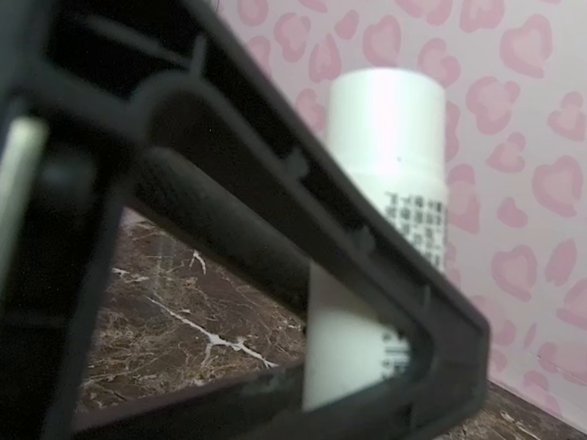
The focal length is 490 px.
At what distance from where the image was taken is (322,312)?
3.27 inches

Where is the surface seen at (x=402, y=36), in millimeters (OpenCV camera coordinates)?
(143, -221, 611)

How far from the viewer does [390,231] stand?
6.7 cm

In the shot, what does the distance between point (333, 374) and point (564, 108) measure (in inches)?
21.59

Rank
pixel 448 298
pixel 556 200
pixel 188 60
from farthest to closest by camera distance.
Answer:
pixel 556 200
pixel 448 298
pixel 188 60

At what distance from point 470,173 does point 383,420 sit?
564mm

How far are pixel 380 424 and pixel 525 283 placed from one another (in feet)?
1.868

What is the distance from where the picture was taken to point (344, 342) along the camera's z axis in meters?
0.078

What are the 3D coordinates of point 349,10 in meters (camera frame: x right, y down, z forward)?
(0.080, -0.263, 0.648)

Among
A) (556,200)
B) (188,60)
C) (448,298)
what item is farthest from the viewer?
(556,200)

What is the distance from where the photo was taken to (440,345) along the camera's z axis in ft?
0.236

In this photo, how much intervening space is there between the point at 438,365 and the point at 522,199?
0.546 metres

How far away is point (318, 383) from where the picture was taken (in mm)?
82

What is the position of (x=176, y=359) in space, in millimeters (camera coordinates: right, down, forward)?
(-110, 128, 500)

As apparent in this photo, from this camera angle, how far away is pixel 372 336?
7.7 cm

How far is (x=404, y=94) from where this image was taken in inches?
3.33

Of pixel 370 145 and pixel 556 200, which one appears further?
pixel 556 200

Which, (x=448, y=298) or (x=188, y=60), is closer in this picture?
(x=188, y=60)

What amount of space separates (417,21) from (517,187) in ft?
0.758

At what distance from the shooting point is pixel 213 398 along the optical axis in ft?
0.295

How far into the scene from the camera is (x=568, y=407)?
0.553 metres
